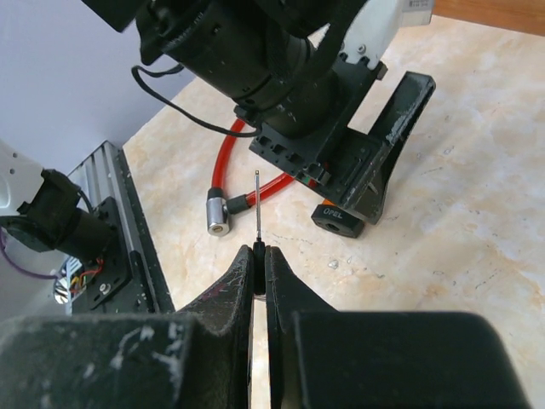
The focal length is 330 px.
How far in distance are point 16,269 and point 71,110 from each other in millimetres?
318

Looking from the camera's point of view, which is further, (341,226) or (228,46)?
(341,226)

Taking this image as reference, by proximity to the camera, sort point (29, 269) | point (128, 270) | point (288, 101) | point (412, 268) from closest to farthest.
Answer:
1. point (288, 101)
2. point (412, 268)
3. point (128, 270)
4. point (29, 269)

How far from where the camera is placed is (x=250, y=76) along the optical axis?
0.583 ft

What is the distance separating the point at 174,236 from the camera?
1.421 ft

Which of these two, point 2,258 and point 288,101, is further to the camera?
point 2,258

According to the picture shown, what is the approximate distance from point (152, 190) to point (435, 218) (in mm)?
405

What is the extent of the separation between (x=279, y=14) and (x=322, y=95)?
6.8 cm

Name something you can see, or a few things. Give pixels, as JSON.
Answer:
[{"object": "key", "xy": [259, 209]}]

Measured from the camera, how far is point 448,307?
9.28 inches

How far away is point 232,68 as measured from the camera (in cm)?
17.2

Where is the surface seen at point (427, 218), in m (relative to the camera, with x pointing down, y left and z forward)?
(0.009, -0.129, 0.276)

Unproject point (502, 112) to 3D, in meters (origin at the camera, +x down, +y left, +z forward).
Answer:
(-0.083, -0.203, 0.291)

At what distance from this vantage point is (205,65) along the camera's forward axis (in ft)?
0.55

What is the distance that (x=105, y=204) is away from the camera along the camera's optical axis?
55.0 cm

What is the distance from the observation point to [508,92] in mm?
298

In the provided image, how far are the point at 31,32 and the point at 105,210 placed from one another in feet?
1.10

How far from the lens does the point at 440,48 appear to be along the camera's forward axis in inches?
14.45
